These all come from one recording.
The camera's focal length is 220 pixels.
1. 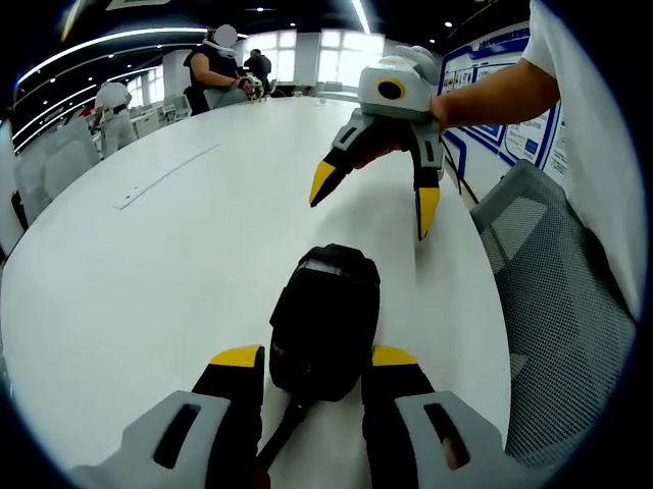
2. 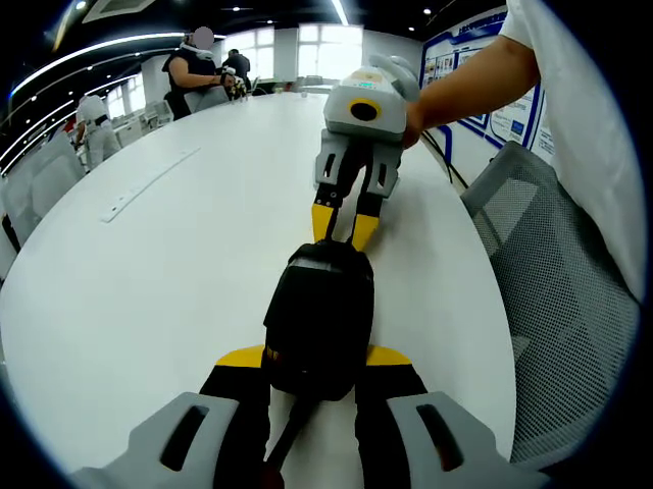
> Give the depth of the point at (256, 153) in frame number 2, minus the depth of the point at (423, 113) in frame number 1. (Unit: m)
0.236 meters.
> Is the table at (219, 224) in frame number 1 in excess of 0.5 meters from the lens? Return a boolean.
False
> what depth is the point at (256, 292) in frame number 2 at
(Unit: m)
0.182 meters.
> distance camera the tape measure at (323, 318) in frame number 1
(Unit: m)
0.081 meters.
